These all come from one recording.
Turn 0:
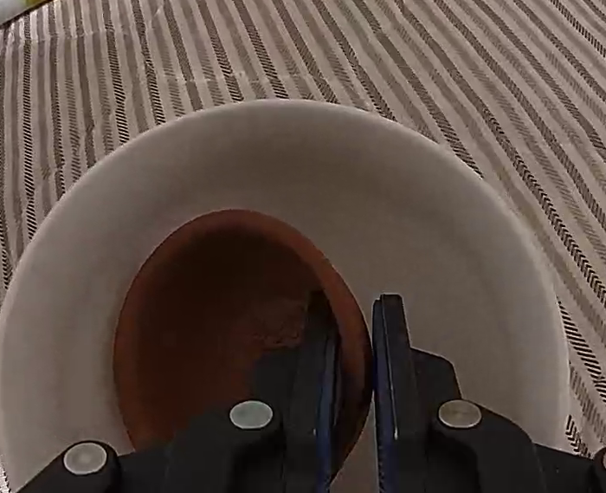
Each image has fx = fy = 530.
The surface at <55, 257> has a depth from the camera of 4.7 inches.
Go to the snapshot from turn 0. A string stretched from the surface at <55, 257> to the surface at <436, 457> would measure 3.8 inches.
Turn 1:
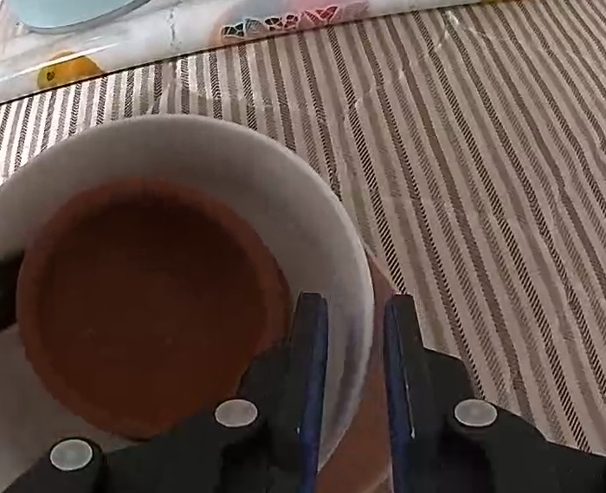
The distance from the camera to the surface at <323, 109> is 9.5 inches.
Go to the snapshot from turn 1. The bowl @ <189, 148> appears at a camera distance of 5.4 inches.
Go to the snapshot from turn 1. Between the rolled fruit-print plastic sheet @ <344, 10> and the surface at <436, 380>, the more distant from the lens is the rolled fruit-print plastic sheet @ <344, 10>.
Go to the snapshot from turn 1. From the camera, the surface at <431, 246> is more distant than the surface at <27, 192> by 2.6 inches.
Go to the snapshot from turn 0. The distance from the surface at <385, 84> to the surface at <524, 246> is 4.4 inches.
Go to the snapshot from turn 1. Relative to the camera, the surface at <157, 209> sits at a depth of 5.1 inches.
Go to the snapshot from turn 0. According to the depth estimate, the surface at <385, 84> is 7.5 inches from the camera.
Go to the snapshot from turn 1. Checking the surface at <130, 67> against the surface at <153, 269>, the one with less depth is the surface at <153, 269>.
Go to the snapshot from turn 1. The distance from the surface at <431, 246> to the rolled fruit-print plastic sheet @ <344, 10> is 5.2 inches.
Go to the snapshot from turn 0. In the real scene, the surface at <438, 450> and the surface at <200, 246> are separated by 3.0 inches, point to point.
